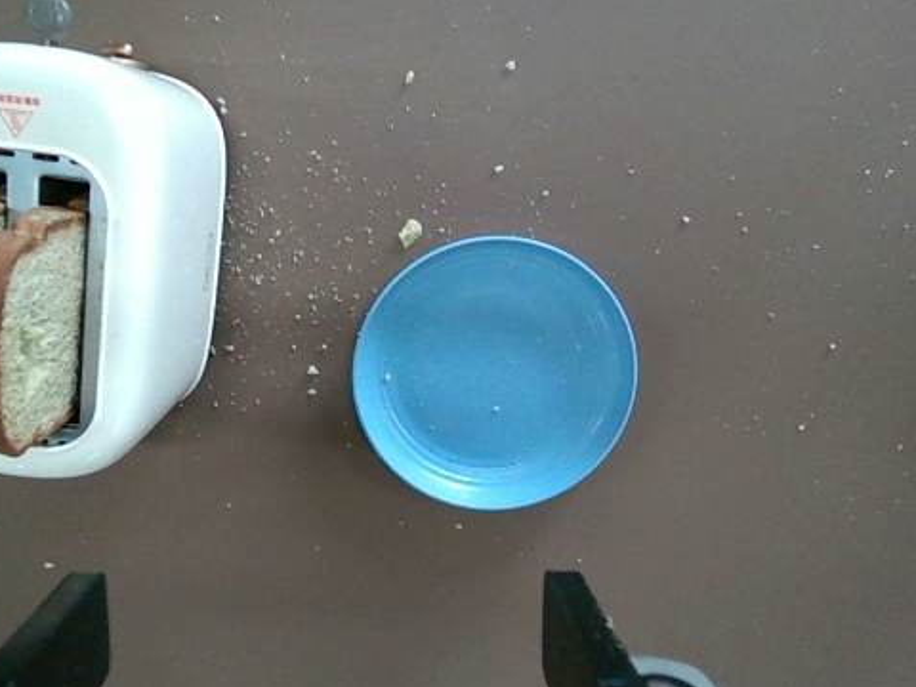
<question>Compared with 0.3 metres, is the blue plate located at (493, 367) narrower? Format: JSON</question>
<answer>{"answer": true}</answer>
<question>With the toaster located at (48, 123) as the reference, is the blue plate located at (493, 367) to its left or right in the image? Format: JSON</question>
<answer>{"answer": "right"}</answer>
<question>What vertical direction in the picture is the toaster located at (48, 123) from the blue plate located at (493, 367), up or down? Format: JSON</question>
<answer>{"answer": "up"}</answer>
